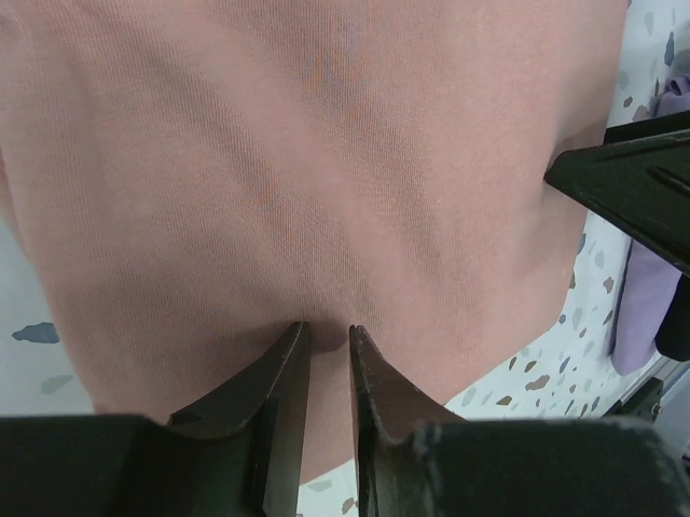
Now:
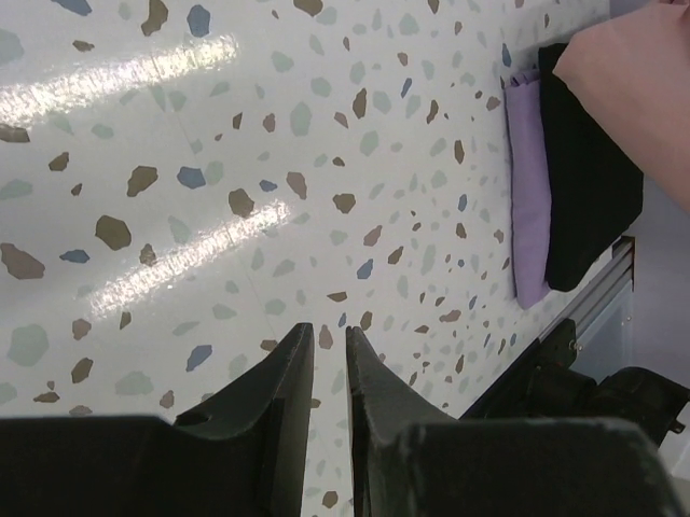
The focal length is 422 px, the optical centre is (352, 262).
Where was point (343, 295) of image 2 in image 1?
hidden
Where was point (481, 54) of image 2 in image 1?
[643, 46]
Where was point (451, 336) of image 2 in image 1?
[533, 406]
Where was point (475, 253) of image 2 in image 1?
[580, 306]
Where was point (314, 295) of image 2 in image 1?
hidden
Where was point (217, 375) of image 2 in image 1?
hidden
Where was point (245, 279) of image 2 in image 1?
hidden
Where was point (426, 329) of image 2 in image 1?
[509, 399]
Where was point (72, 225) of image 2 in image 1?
[40, 283]
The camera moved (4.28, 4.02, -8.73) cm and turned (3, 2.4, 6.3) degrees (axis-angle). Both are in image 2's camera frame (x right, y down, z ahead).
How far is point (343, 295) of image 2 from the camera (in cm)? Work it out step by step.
Match in image 1: hidden, so can't triangulate
Depth by eye ≈ 31.7 cm
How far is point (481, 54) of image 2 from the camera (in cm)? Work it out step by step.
Match in image 1: (643, 46)
Lens distortion: small
Without the rotation = (643, 46) rotated by (-3, -2.4, -6.3) degrees = (588, 50)
Disparity in x = 588 - 481 = 107 px
Pixels from centre = 588 - 352 = 236 px
Depth = (focal length * move right - pixels from centre * move ahead) / disparity = (422 * 4.28 - 236 * (-8.73)) / 107 = (1806.16 - (-2060.28)) / 107 = 3866.44 / 107 = 36.1 cm
